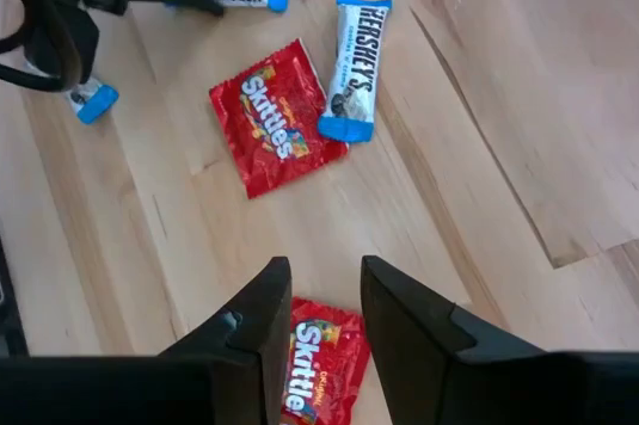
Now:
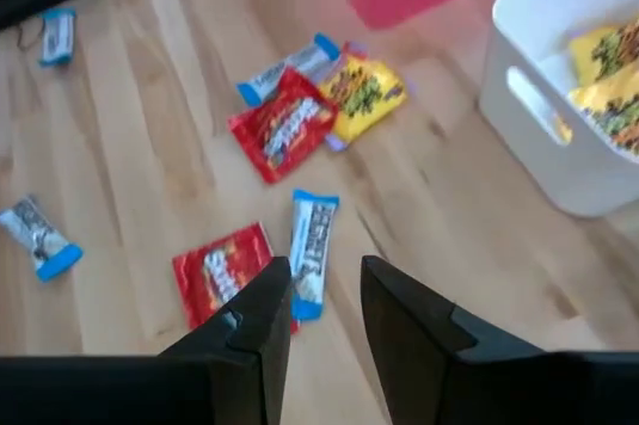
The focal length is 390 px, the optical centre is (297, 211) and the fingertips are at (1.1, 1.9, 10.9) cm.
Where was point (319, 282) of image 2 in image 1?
[370, 99]
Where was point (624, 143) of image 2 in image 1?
out of view
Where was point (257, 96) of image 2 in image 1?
out of view
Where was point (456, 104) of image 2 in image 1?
out of view
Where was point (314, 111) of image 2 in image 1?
out of view
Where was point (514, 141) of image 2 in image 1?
out of view
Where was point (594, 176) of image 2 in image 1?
out of view
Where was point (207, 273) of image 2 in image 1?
[246, 101]
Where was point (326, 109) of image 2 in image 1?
out of view
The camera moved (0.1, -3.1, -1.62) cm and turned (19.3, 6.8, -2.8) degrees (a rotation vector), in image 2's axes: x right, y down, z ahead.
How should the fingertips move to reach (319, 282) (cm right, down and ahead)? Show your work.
Same point in image 1: (370, 99)
Lens distortion: small
Corrected for the turn = (370, 99) rotated by (-19.3, -6.8, 2.8) degrees = (323, 236)
Disparity in y = 236 - 282 = -46 px
Pixels from centre = 236 - 211 = 25 px
Depth = (focal length × move down - pixels from centre × move ahead) / disparity = (390 × (-3.1) - 25 × (-1.62)) / (-46) = (-1209 - (-40.5)) / (-46) = -1168.5 / (-46) = 25.4 cm
Right of the camera = (x - centre x) × depth / focal length = (319 - 297) × 25.4 / 390 = 1.4 cm
Down from the camera = (y - centre y) × depth / focal length = (282 - 211) × 25.4 / 390 = 4.6 cm
From the fingertips = (right, down, depth) - fingertips = (1.4, 4.6, 25.4) - (1.1, 1.9, 10.9) = (0.3, 2.7, 14.5) cm
Between the fingers? no
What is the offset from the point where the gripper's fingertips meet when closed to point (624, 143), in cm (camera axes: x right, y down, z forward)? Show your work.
Same point in image 1: out of view, so can't triangulate
Depth ≈ 24.4 cm
Right of the camera ≈ 20.8 cm
Down from the camera ≈ -4.3 cm
From the fingertips = (right, down, depth) - fingertips = (20.8, -4.3, 24.4) - (1.1, 1.9, 10.9) = (19.7, -6.2, 13.5) cm
Between the fingers? no
